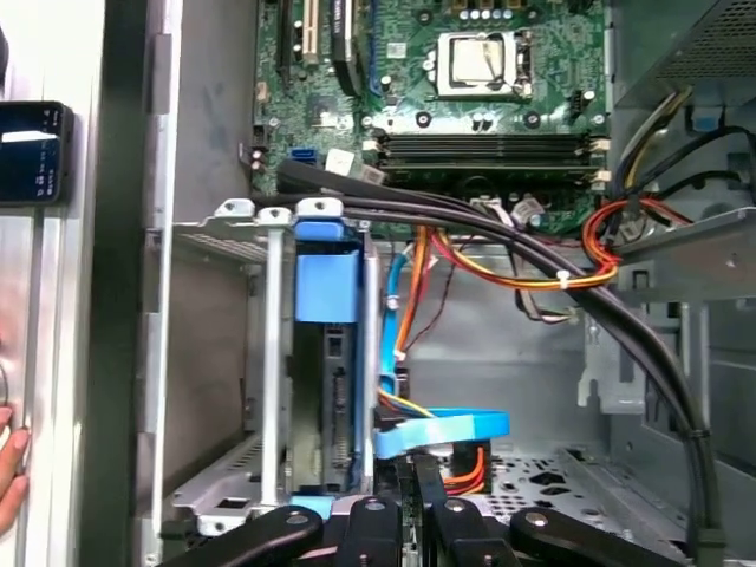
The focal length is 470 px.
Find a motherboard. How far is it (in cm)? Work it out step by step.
Location: (466, 99)
Edge pixels: (254, 117), (608, 117)
Span in the image = 608 - 254 = 354 px
Real span ≈ 24.6 cm
Distance from the camera = focal length * real span / span in the image = 470 * 24.6 / 354 = 32.7 cm
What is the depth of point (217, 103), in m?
0.28
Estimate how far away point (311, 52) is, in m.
0.32
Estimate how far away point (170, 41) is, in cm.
18.1
